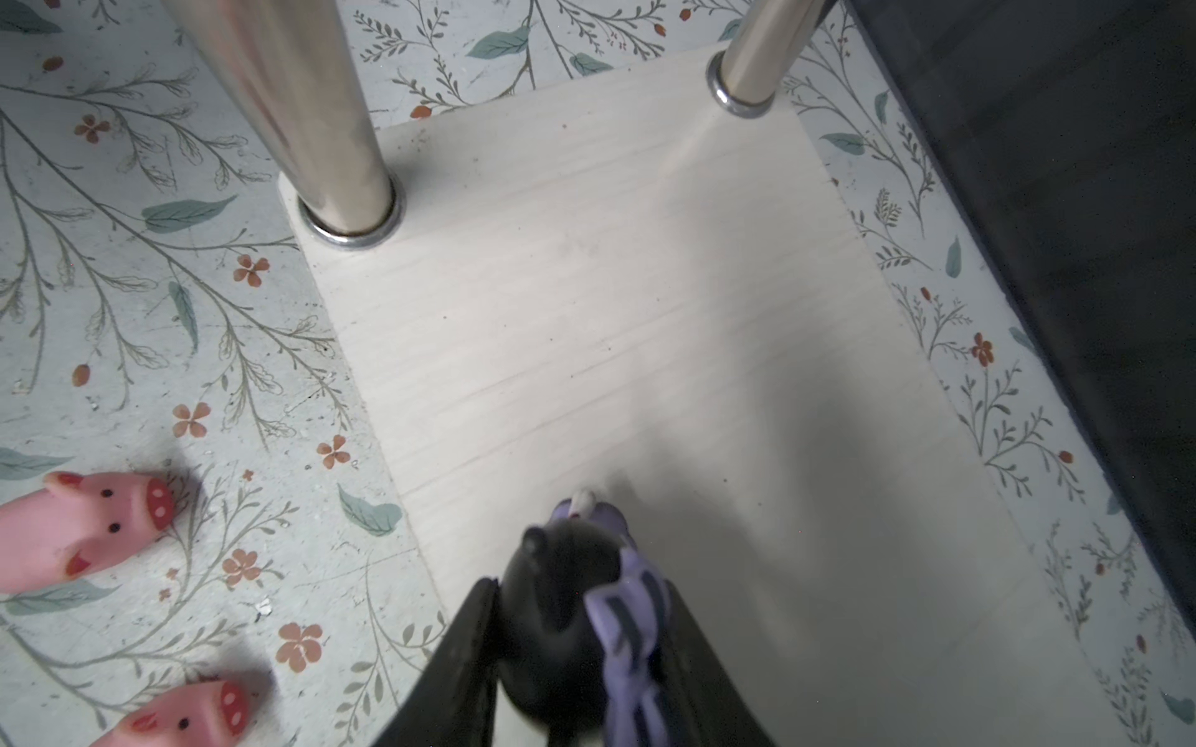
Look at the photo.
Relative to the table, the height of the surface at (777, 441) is 2.6 inches.
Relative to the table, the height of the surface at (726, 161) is 2.6 inches.
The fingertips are 3.8 inches off the table.
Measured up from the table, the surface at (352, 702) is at 0.0 inches.
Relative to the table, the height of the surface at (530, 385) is 2.6 inches.
